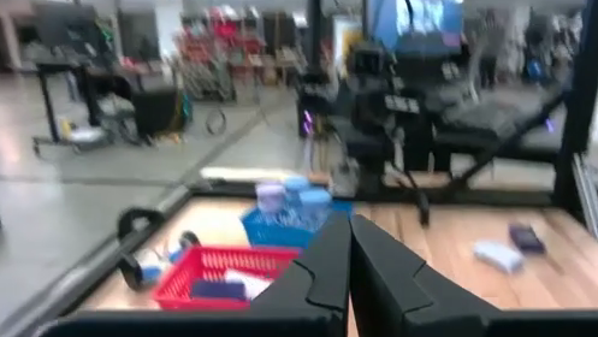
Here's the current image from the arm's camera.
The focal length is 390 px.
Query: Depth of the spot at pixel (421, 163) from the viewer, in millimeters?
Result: 948 mm
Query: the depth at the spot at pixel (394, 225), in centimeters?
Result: 62.5 cm
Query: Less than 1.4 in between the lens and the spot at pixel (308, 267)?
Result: no
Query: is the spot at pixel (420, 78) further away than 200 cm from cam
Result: no
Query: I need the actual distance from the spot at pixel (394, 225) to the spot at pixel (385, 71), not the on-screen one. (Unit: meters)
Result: 0.243 m
